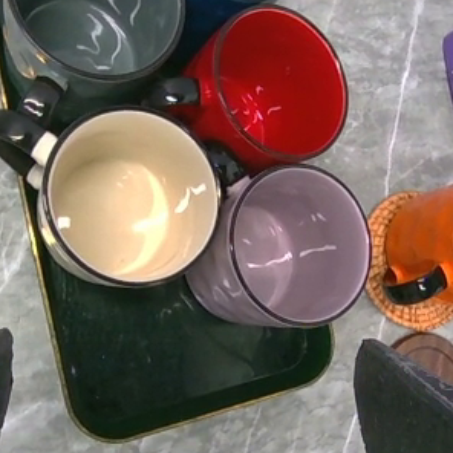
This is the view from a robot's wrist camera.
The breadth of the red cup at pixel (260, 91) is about 9 cm.
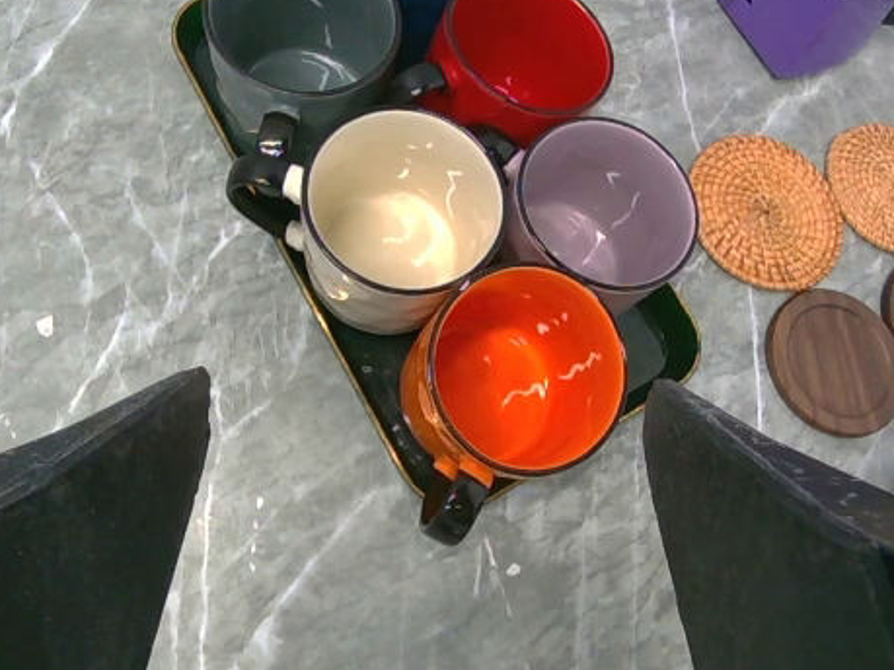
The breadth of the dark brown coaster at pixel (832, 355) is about 9 cm.
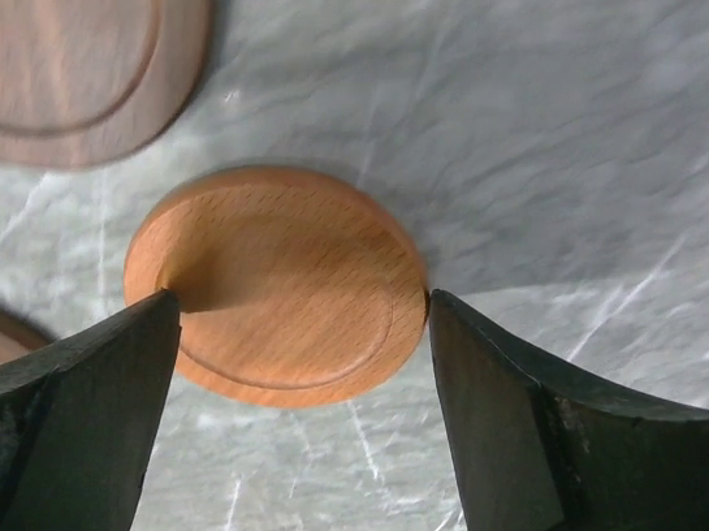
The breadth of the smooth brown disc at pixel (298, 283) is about 9 cm.
